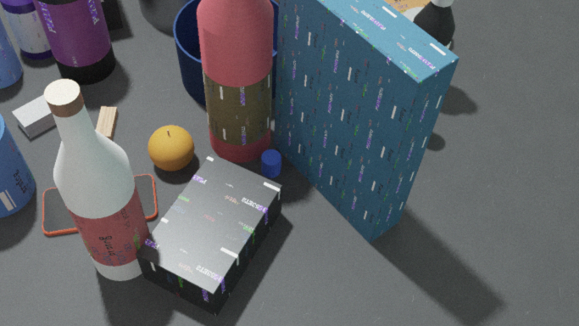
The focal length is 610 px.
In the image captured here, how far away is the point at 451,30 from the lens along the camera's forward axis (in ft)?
2.768

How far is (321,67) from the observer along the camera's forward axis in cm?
67.1

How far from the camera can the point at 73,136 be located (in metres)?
0.553

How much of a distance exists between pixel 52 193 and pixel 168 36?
341 millimetres

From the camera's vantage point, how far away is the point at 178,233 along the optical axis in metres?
0.716

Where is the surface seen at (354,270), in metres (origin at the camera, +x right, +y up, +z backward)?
(0.082, -0.135, -0.771)

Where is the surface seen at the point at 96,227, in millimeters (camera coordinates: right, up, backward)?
(-205, -68, -641)

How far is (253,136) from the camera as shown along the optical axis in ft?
2.695

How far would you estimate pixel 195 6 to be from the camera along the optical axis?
3.045 feet

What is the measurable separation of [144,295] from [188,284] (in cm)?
8.3

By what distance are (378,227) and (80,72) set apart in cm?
49.9

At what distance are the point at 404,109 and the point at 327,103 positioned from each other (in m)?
0.132

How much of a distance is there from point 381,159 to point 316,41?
145 mm

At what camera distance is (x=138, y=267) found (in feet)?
2.429

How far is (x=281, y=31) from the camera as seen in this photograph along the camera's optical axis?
2.305ft

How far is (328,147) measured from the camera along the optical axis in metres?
0.751

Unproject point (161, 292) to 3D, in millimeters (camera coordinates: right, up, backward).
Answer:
(-157, -158, -742)

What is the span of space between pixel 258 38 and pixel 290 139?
18.1 centimetres
